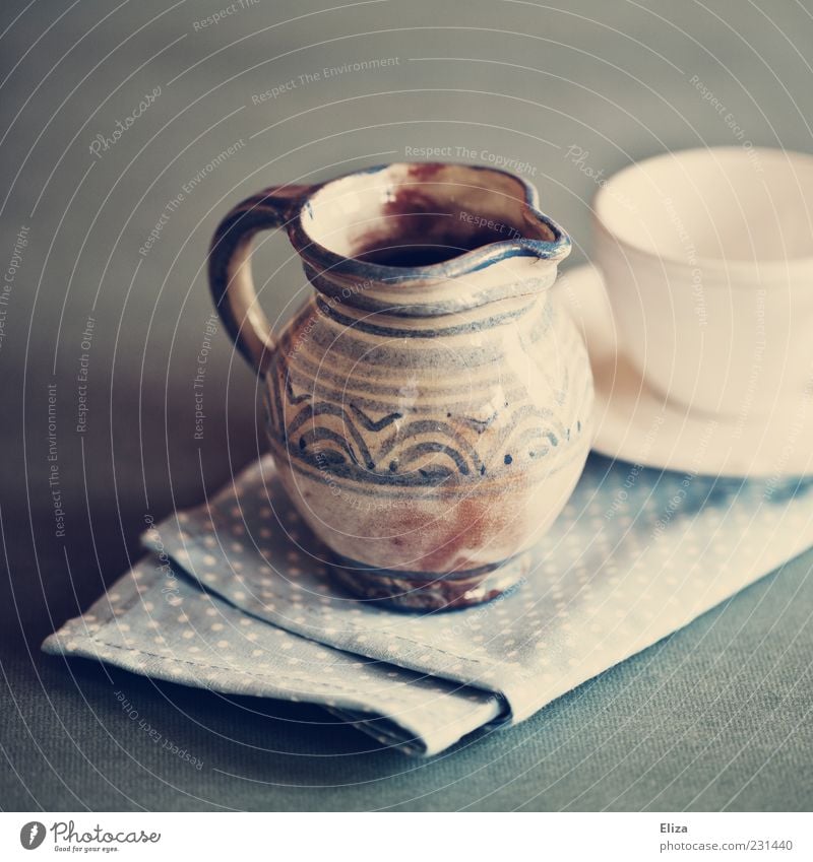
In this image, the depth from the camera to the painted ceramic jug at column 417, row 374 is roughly 0.451 m.
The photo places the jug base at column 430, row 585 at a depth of 0.490 m.
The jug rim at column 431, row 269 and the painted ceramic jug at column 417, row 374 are 0.031 m apart.
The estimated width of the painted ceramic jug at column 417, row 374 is 0.122 m.
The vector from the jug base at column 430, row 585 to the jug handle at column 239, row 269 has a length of 0.109 m.
